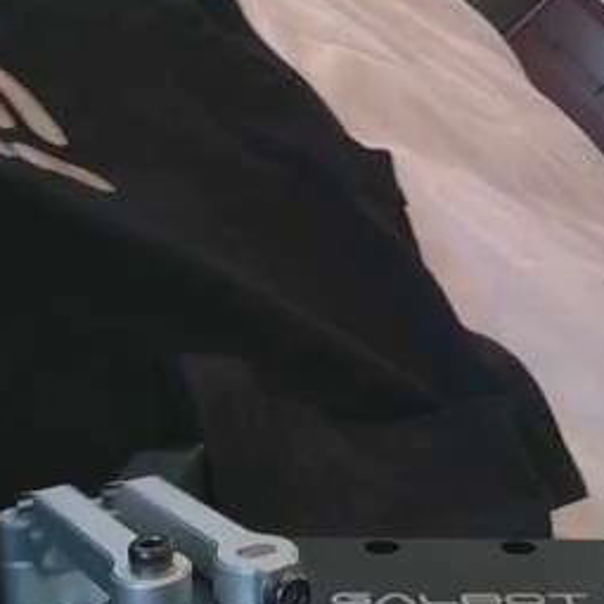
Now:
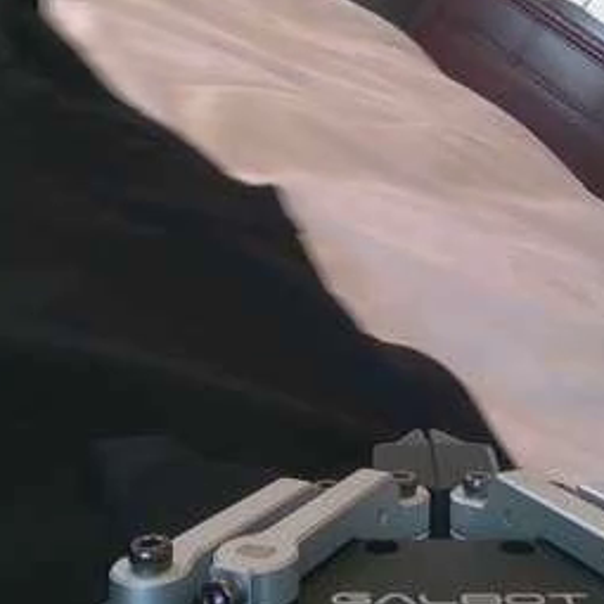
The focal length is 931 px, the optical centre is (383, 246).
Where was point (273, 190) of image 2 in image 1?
[387, 157]
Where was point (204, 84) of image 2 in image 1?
[327, 41]
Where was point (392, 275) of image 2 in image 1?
[478, 267]
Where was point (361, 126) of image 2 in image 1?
[460, 118]
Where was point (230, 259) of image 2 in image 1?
[342, 213]
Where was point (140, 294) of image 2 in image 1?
[257, 226]
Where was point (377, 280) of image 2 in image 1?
[464, 269]
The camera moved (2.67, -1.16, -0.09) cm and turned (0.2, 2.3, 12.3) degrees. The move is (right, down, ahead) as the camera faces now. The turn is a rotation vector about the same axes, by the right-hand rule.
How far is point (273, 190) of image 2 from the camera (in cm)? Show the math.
Match in image 1: (387, 157)
Lens distortion: small
With the camera's turn undone = (387, 157) rotated by (-0.2, -2.3, -12.3) degrees = (331, 165)
Shift in x = 331 - 273 = 58 px
Pixels from centre = 331 - 383 = -52 px
Depth = (focal length * move right - pixels from centre * move ahead) / shift = (931 * 2.67 - (-52) * (-0.09)) / 58 = (2485.77 - 4.68) / 58 = 2481.09 / 58 = 42.8 cm
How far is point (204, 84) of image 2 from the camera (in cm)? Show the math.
Match in image 1: (327, 41)
Lens distortion: small
With the camera's turn undone = (327, 41) rotated by (-0.2, -2.3, -12.3) degrees = (247, 64)
Shift in x = 247 - 204 = 43 px
Pixels from centre = 247 - 383 = -136 px
Depth = (focal length * move right - pixels from centre * move ahead) / shift = (931 * 2.67 - (-136) * (-0.09)) / 43 = (2485.77 - 12.24) / 43 = 2473.53 / 43 = 57.5 cm
